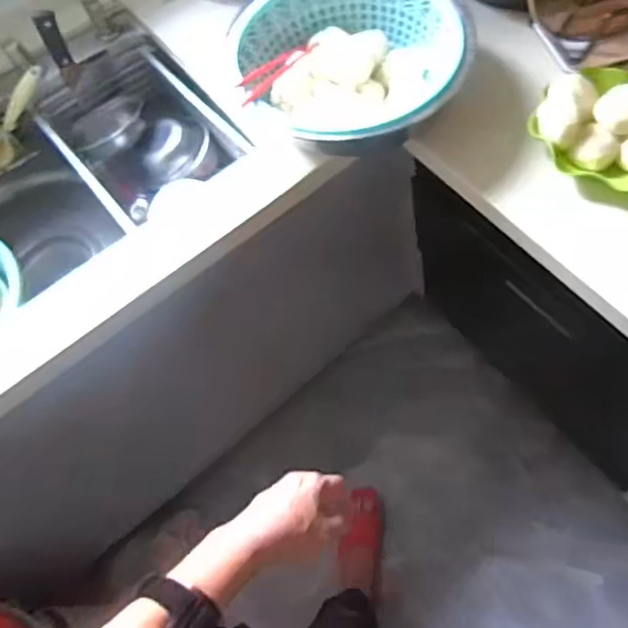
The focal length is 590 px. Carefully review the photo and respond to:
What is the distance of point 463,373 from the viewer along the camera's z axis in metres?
1.45

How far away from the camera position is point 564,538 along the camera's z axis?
4.343 ft

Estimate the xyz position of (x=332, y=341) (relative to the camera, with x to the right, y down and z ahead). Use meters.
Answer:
(0.057, 0.059, 1.484)

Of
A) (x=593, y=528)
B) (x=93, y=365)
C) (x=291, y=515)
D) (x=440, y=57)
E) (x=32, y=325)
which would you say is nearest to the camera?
(x=291, y=515)

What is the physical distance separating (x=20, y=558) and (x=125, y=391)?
28.8 centimetres

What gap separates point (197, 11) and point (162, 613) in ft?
3.00

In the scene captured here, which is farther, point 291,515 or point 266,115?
point 266,115

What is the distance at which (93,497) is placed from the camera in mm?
1206

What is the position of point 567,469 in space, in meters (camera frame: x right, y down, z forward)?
(0.590, 0.354, 1.348)

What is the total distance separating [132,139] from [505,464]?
1.06 m

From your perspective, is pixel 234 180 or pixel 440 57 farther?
pixel 234 180

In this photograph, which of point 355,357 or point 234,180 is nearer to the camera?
point 234,180

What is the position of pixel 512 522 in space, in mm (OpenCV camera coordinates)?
(461, 467, 1373)

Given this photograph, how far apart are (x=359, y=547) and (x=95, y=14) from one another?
3.916 ft

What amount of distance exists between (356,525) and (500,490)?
1.103 ft

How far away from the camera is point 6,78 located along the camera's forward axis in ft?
3.47

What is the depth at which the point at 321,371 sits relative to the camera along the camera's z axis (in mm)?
1481

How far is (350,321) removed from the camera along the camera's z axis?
58.47 inches

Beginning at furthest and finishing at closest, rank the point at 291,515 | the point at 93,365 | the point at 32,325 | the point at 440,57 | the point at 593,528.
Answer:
1. the point at 593,528
2. the point at 93,365
3. the point at 32,325
4. the point at 440,57
5. the point at 291,515

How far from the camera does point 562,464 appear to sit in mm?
1355

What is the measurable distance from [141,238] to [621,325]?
0.71 metres

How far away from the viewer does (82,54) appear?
1058 millimetres

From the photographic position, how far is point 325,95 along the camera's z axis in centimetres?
80.9
